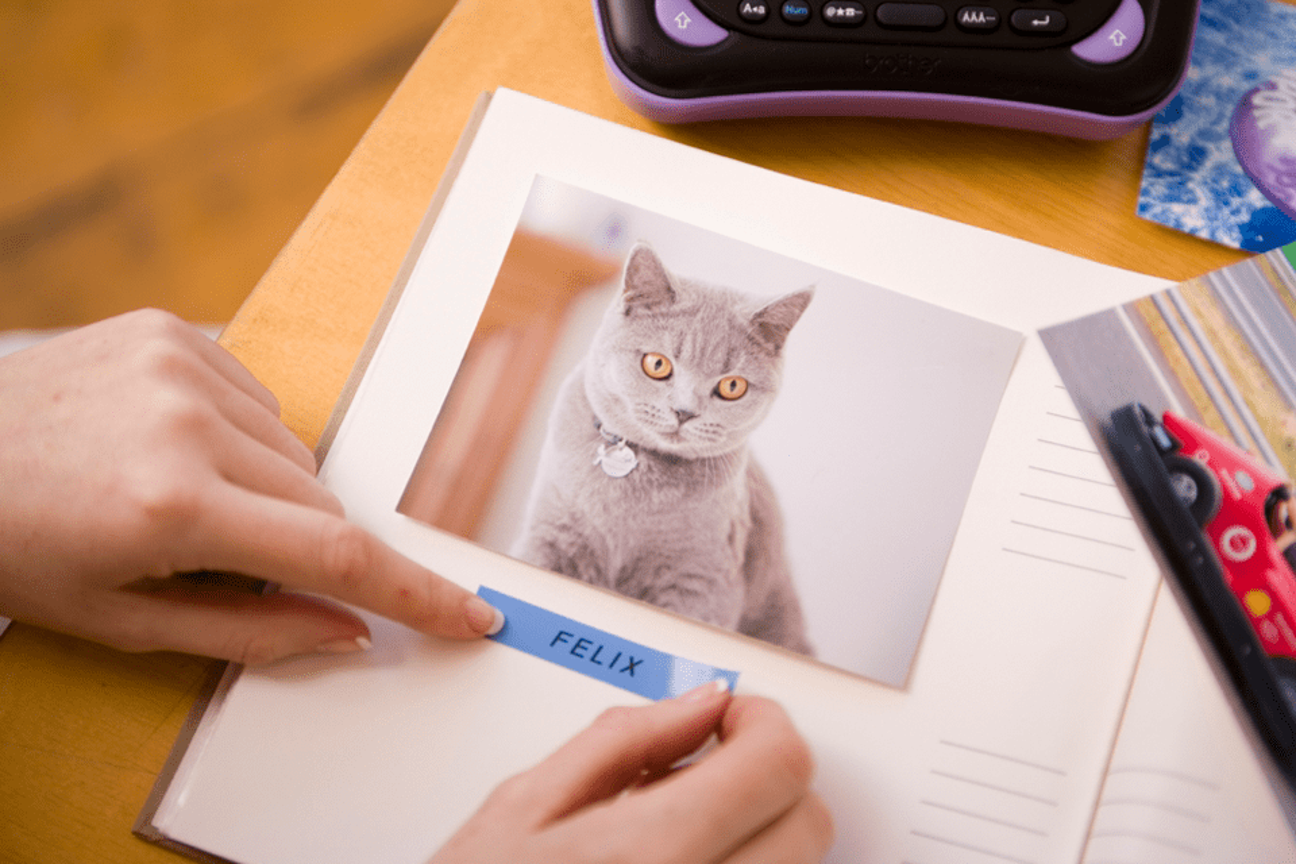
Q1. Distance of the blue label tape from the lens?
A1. Depth: 9.4 inches.

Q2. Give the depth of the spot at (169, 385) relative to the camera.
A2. Estimated at 8.6 inches.

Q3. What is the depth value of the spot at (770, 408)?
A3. 10.0 inches.

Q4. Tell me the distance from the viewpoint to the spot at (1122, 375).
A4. 10.1 inches, roughly.

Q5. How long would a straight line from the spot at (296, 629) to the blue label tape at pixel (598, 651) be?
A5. 3.0 inches or so.

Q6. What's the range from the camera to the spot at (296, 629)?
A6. Around 8.9 inches.

